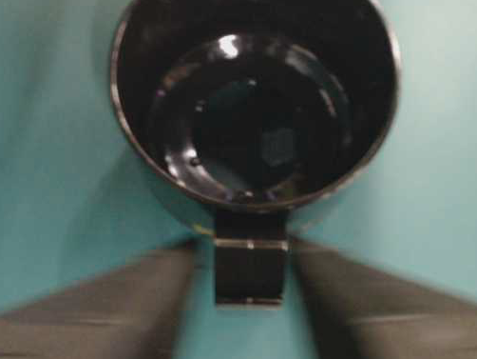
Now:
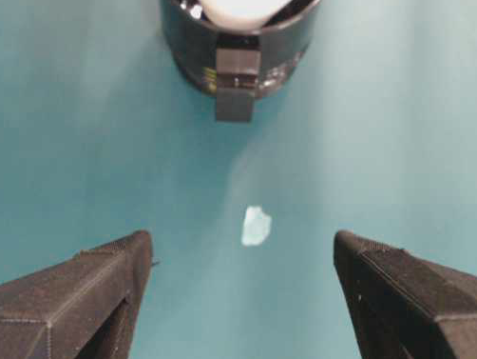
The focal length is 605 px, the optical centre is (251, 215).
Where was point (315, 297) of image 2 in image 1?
out of view
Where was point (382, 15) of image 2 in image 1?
[457, 94]
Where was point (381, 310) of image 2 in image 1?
on the gripper
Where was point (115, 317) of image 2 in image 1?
on the gripper
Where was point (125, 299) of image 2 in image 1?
on the gripper
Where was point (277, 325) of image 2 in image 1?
out of view
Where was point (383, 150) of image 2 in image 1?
hidden
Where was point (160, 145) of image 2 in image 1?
hidden
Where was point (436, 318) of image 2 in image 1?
on the gripper
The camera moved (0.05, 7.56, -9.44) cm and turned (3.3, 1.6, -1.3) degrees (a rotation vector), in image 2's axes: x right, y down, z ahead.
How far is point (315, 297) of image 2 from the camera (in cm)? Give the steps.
In image 1: out of view, so can't triangulate
Depth ~ 27.4 cm
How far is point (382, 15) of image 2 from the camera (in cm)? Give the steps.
In image 1: (457, 94)
Lens distortion: small
With the camera's turn undone = (457, 94) rotated by (-3.3, -1.6, 1.3) degrees = (439, 135)
Shift in y = 135 - 15 = 120 px
Pixels from centre = 135 - 215 = -80 px
Depth = (focal length * move down - pixels from centre * move ahead) / shift = (605 * 7.56 - (-80) * (-9.44)) / 120 = (4573.8 - 755.2) / 120 = 3818.6 / 120 = 31.8 cm
